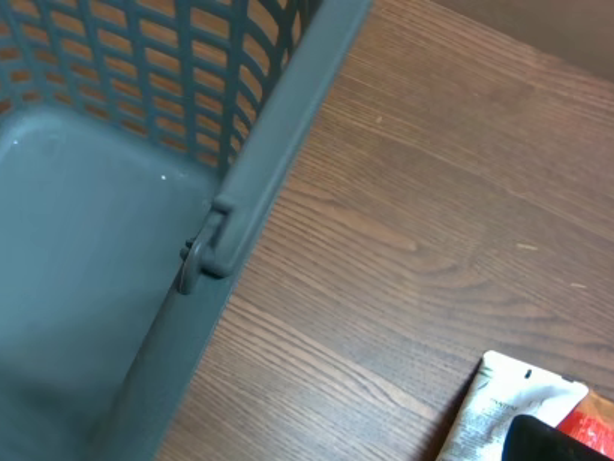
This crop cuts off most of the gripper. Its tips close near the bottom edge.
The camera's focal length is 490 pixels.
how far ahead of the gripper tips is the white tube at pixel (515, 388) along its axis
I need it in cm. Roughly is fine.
Around 22 cm to go.
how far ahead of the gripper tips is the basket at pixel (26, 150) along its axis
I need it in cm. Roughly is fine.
Around 36 cm to go.
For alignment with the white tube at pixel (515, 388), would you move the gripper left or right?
I'd say right.
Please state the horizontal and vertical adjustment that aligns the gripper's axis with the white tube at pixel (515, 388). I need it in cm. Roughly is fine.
The gripper should go 21 cm right and 17 cm down.
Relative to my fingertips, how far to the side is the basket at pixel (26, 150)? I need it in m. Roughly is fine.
It comes to 0.19 m left.
